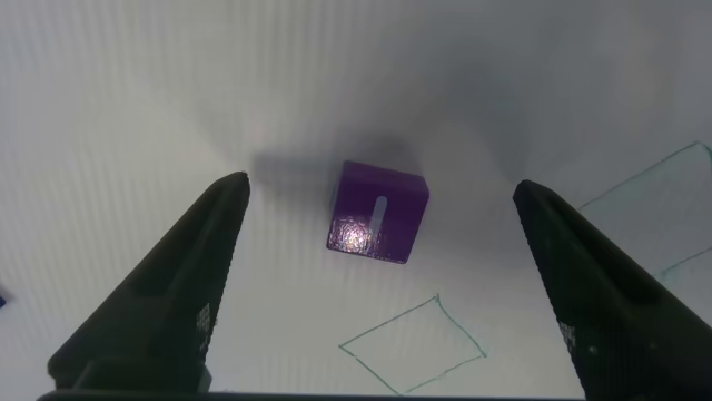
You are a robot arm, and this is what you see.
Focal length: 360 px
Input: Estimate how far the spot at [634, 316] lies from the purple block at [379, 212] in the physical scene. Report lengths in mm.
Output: About 71 mm, straight-line.
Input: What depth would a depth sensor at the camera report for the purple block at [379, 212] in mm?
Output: Depth: 120 mm.
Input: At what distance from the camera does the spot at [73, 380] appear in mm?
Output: 63 mm from the camera.
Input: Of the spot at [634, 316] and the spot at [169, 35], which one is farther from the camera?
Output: The spot at [169, 35] is more distant.
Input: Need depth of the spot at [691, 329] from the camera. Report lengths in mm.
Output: About 71 mm.
